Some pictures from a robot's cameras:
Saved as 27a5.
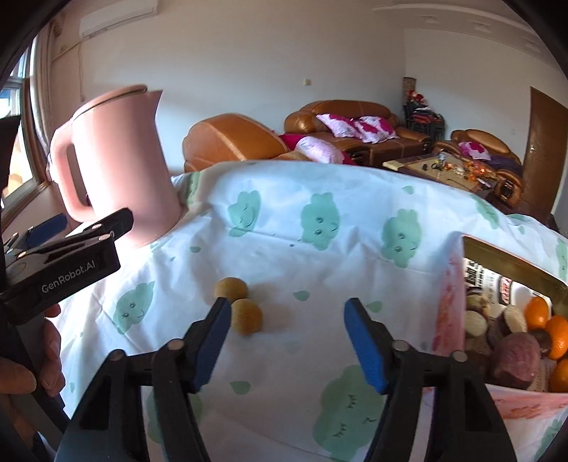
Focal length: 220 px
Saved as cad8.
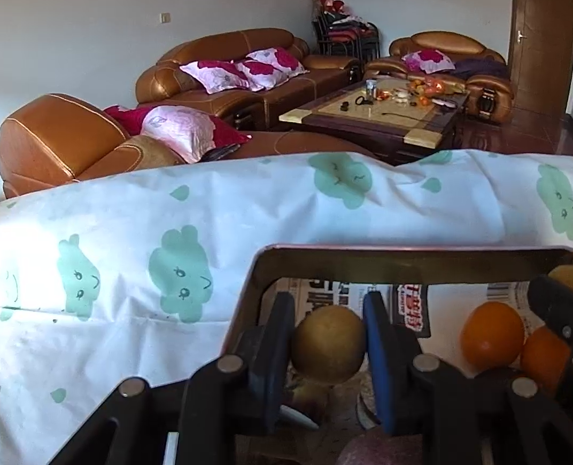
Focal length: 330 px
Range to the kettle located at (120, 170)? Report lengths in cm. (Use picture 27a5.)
19.8
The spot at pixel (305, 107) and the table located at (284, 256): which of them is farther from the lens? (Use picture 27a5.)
spot at pixel (305, 107)
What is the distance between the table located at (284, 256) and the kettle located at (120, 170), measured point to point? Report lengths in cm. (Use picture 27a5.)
22.7
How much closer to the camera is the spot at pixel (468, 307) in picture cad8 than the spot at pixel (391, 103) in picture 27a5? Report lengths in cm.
281.1
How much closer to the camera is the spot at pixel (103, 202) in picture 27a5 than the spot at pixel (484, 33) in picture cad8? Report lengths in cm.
263.7
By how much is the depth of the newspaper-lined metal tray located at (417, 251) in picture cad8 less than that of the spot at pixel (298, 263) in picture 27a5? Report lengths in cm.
4.8
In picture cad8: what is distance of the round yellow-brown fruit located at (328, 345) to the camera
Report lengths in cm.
9.8
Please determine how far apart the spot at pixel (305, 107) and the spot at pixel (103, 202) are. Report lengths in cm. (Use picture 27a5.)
266.3
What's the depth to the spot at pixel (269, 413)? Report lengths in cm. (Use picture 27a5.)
10.7
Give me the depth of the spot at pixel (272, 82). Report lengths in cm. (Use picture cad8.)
235.0
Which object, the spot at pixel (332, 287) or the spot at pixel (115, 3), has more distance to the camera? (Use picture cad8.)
spot at pixel (115, 3)
